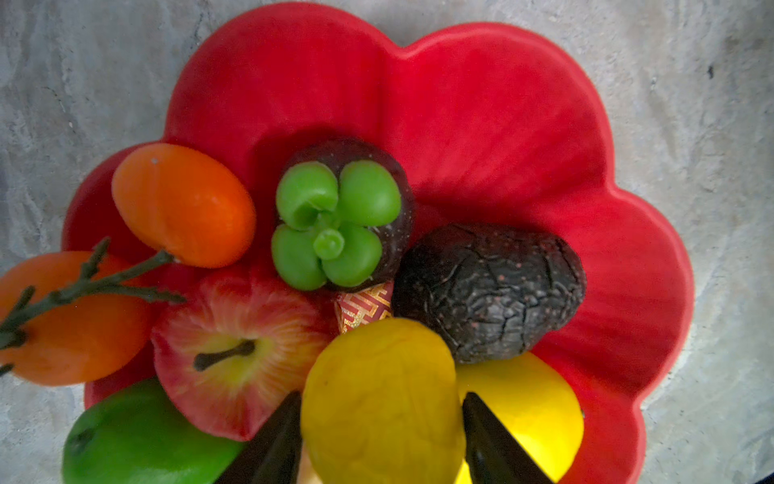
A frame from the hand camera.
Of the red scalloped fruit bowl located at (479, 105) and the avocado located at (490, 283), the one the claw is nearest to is the avocado.
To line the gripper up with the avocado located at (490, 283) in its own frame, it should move 4.0 cm to the right and 3.3 cm up.
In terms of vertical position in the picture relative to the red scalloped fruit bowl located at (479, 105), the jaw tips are further down.
